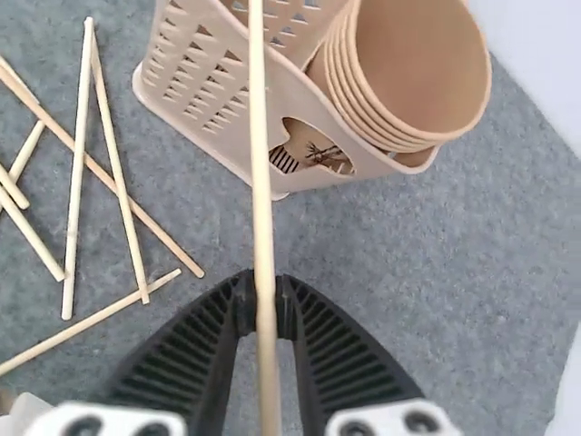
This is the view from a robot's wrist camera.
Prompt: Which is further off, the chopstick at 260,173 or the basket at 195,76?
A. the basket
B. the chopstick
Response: A.

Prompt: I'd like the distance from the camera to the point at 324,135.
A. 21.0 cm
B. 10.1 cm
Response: A.

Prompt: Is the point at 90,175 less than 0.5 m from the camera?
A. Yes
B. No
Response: A.

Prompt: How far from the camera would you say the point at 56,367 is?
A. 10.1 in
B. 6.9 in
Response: A.

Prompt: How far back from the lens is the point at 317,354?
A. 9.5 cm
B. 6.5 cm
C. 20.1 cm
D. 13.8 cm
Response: A.

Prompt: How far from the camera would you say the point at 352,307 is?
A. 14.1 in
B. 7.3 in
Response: A.

